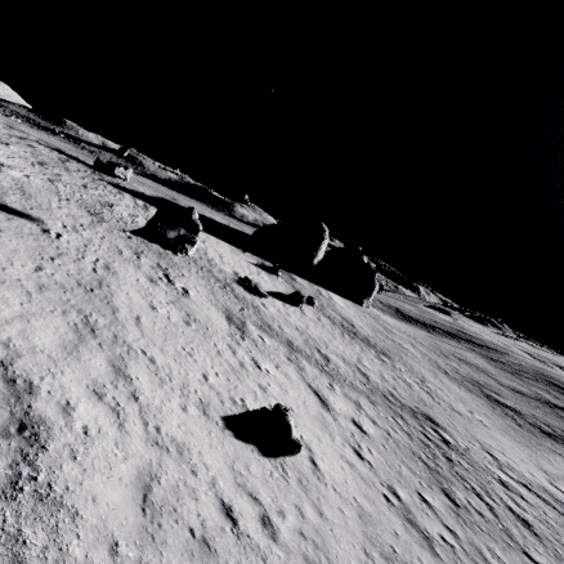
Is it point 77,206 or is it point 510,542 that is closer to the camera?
point 510,542

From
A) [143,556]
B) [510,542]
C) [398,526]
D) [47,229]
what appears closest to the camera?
[143,556]

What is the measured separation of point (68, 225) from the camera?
20.6 metres

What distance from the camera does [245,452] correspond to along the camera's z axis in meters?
11.8

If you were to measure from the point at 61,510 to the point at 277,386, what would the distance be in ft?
34.8

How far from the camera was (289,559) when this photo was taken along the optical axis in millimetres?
8941

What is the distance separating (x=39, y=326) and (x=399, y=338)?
44.2 m

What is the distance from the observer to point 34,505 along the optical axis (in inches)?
284

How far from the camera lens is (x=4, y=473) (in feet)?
24.5

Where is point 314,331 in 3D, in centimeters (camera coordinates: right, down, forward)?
(262, 381, 3061)

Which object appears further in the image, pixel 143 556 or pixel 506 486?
pixel 506 486

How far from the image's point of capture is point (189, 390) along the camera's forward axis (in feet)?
43.4

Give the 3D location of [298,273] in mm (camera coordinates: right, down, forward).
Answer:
(2190, -825, 48903)

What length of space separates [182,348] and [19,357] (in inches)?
231

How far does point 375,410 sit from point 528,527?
28.2 feet

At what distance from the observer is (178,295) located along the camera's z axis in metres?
20.5

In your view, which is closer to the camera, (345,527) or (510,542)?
(345,527)

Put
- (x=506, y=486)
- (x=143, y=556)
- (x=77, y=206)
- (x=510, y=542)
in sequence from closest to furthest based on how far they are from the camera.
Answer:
(x=143, y=556)
(x=510, y=542)
(x=506, y=486)
(x=77, y=206)

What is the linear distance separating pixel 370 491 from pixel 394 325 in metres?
47.5

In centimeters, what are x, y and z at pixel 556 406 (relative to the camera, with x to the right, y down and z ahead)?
(3699, 1681, 5094)

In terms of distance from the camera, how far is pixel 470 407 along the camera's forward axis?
113 ft

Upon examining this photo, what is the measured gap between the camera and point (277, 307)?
101 feet

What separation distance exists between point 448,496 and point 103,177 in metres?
33.9
